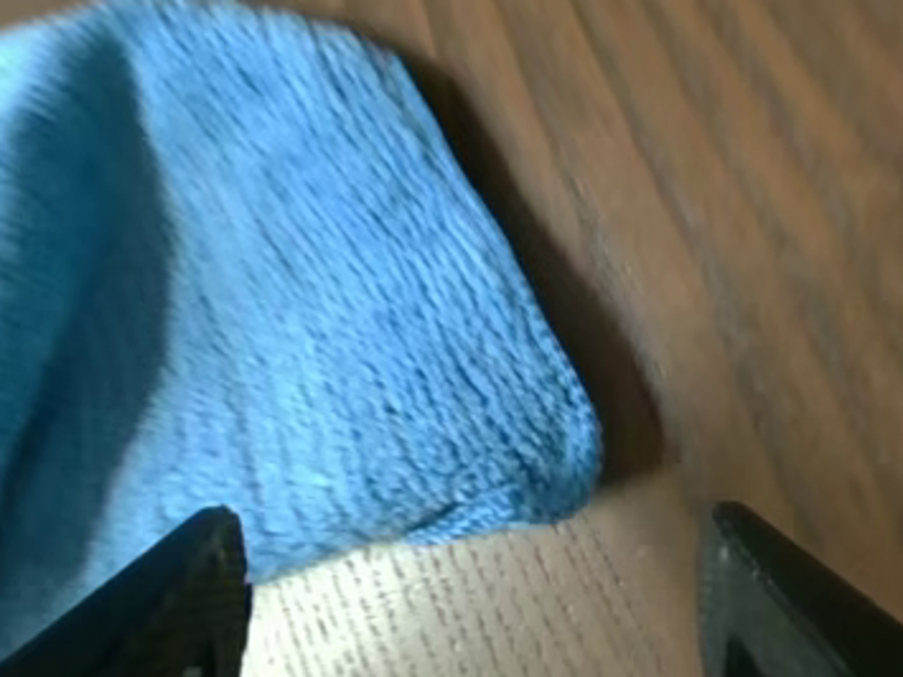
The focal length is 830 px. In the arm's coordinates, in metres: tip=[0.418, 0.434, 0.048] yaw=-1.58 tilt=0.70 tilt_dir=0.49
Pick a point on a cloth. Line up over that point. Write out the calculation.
Cloth: pixel (92, 286)
Spot straight below the gripper: (574, 517)
Gap right in the image: about -0.111 m
Gap up in the image: about 0.045 m
Image right, in the arm's axes = (cos(yaw), sin(yaw)) = (cos(-1.58), sin(-1.58)) = (-0.009, -1.000)
Image up, in the arm's axes = (-sin(yaw), cos(yaw)) = (1.000, -0.009)
Move = gap right * image right + gap up * image up = -0.111 * (-0.009, -1.000) + 0.045 * (1.000, -0.009) = (0.046, 0.111) m
New position = tip + move = (0.418, 0.434) + (0.046, 0.111) = (0.464, 0.545) m
Distance to move = sqrt(0.046^2 + 0.111^2) = 0.120 m
Already lined up (within 0.02 m)? 0.120 >= 0.02, so no
